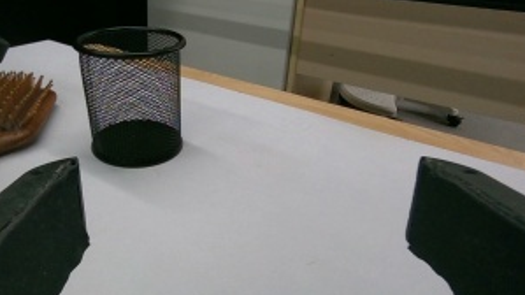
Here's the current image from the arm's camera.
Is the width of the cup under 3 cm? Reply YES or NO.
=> NO
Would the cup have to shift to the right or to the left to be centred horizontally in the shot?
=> Right
